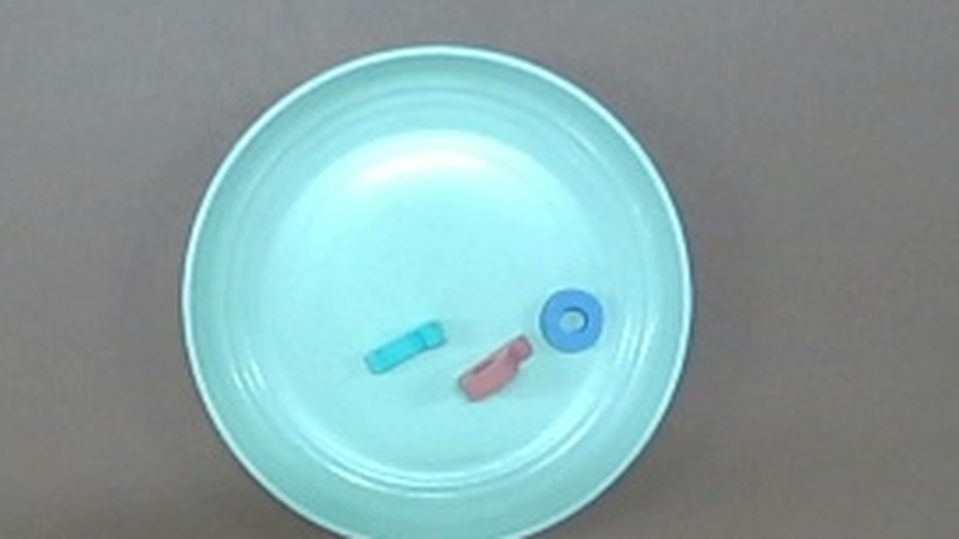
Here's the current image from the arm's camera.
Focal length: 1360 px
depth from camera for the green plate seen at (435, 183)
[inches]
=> 21.3in.
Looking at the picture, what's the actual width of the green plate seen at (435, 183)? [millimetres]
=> 196mm or so.
